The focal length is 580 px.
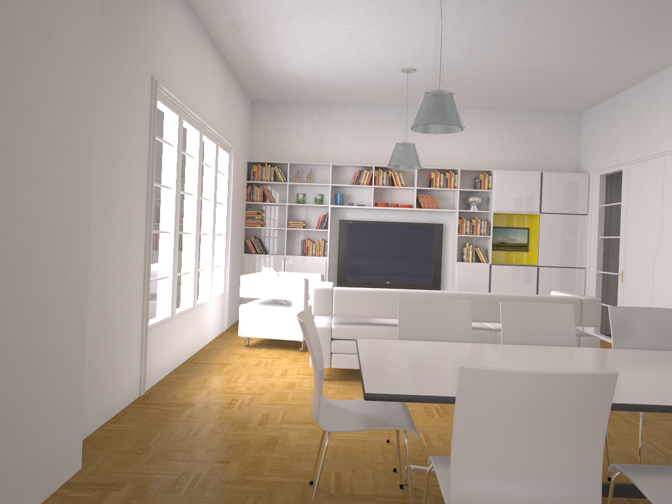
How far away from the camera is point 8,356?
7.89ft

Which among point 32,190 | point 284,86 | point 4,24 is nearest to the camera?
point 4,24

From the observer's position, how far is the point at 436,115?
471 centimetres

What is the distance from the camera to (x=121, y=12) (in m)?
3.92

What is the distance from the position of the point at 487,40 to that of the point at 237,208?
419cm

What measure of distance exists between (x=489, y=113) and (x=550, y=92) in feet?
4.33

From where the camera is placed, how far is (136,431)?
3.76 meters

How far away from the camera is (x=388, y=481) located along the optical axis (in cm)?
313

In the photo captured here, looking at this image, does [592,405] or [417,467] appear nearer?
[592,405]

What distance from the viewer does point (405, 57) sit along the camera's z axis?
695 cm

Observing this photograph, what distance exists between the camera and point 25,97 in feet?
8.06

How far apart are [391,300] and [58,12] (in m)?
3.51

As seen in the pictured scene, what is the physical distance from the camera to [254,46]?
267 inches

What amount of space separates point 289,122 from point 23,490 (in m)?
7.58

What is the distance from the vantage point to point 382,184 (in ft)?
30.0

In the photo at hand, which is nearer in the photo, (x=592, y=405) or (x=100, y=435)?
(x=592, y=405)

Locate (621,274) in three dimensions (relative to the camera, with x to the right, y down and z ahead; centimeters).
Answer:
(385, 47, 786)

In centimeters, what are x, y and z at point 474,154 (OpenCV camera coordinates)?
(226, -139, 946)

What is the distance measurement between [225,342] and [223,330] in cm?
80

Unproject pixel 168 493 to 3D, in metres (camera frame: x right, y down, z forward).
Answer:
(-0.83, 1.26, 2.89)

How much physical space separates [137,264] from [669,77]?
20.9 ft

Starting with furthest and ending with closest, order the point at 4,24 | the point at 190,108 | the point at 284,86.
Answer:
the point at 284,86, the point at 190,108, the point at 4,24

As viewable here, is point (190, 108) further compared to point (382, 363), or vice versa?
point (190, 108)
